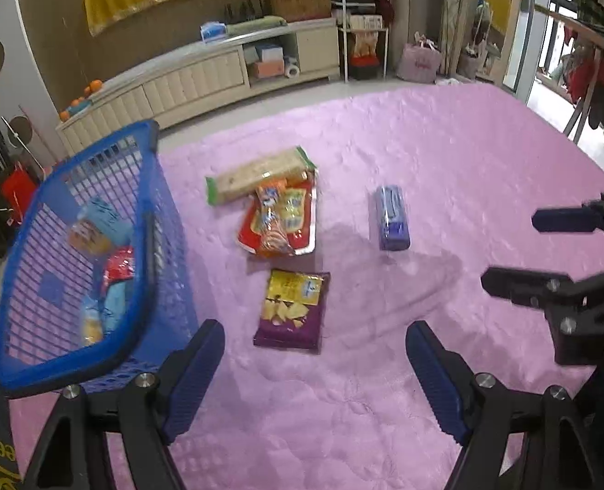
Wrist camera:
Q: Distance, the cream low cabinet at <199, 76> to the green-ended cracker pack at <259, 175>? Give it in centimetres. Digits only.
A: 132.5
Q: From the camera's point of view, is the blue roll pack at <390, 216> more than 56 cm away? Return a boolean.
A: false
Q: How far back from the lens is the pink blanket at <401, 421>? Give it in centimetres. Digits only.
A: 17.5
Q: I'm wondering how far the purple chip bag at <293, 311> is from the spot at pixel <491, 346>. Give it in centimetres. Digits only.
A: 18.3
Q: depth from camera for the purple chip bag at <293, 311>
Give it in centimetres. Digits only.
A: 23.5
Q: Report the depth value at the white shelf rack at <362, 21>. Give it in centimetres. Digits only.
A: 122.8
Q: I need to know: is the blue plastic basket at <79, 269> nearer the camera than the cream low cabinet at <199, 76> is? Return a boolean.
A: true
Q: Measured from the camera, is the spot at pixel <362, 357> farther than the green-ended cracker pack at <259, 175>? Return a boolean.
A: false
